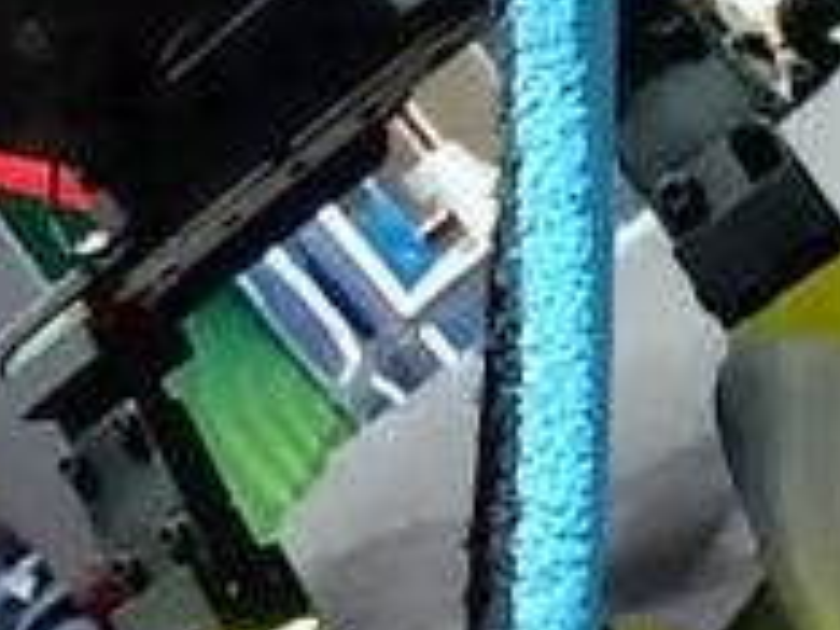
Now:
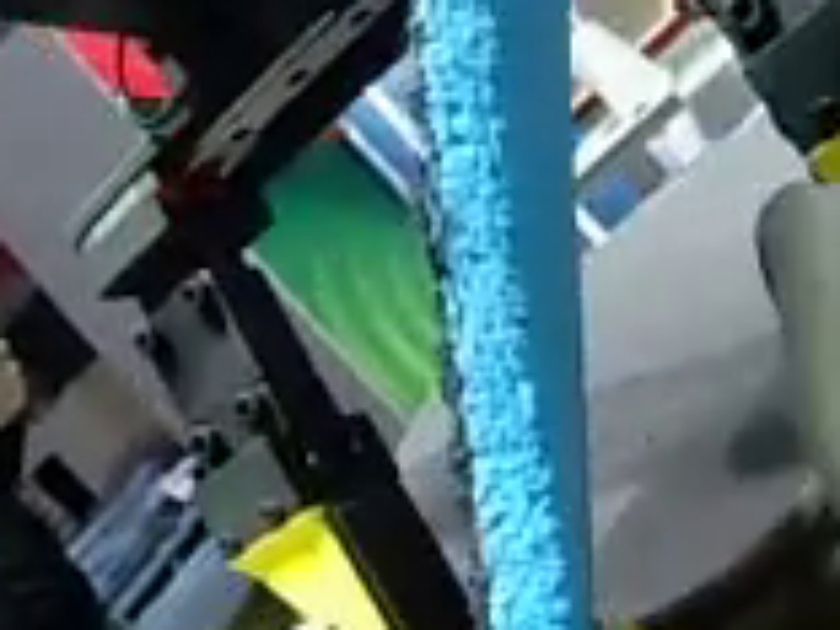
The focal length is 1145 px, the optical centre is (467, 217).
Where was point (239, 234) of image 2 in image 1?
[160, 364]
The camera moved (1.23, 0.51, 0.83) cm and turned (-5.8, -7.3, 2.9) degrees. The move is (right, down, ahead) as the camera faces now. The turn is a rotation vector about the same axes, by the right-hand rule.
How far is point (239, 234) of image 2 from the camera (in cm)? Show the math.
In image 1: (160, 364)
Lens distortion: too large to triangulate
Estimated depth ≈ 19.1 cm
